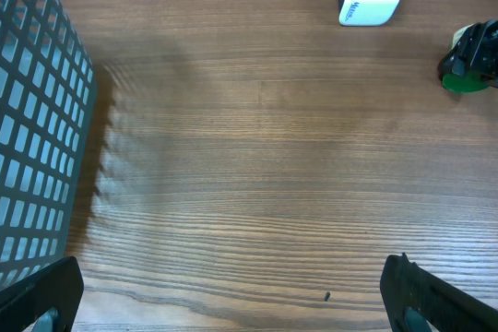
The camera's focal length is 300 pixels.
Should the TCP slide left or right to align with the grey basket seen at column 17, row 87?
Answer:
left
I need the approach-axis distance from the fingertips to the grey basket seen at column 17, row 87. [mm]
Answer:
217 mm
